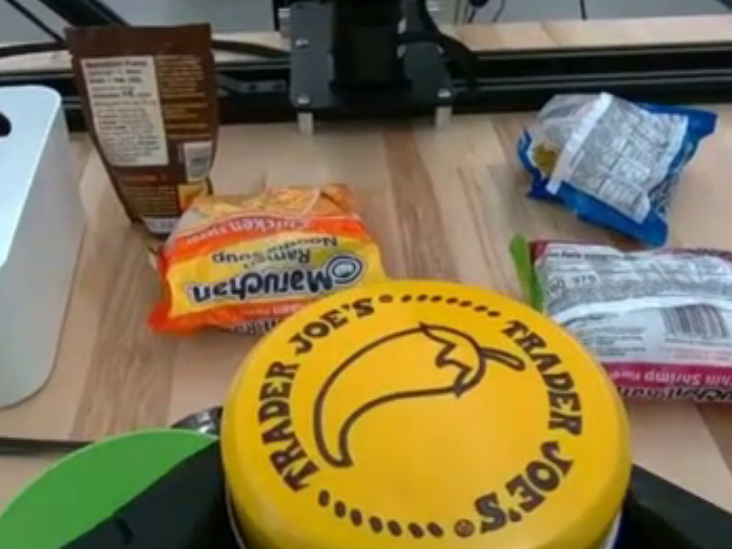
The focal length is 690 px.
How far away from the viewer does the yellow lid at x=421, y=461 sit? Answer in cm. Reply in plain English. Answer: Seen from the camera, the yellow lid at x=421, y=461 lies at a depth of 7.4 cm.
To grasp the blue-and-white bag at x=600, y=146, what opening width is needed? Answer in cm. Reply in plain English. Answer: The width across the blue-and-white bag at x=600, y=146 works out to 9.9 cm.
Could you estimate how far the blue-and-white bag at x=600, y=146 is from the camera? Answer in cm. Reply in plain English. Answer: The depth of the blue-and-white bag at x=600, y=146 is 41.7 cm.
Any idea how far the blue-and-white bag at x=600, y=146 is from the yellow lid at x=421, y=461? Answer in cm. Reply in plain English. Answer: A straight line from the blue-and-white bag at x=600, y=146 to the yellow lid at x=421, y=461 would be 39.8 cm long.
